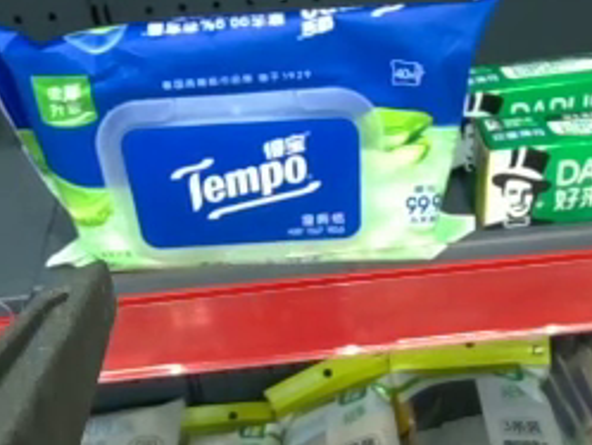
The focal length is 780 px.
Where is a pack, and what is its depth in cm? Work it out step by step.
Pixel: (238, 139)
Opposite edges: (25, 148), (460, 126)
Span in pixels = sqrt((460 - 25)^2 + (148 - 126)^2) = 436 px
True span ≈ 18.9 cm
Distance from the camera = focal length * true span / span in pixels = 780 * 18.9 / 436 = 33.8 cm
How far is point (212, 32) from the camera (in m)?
0.310
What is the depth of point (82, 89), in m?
0.308
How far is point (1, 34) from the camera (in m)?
0.299
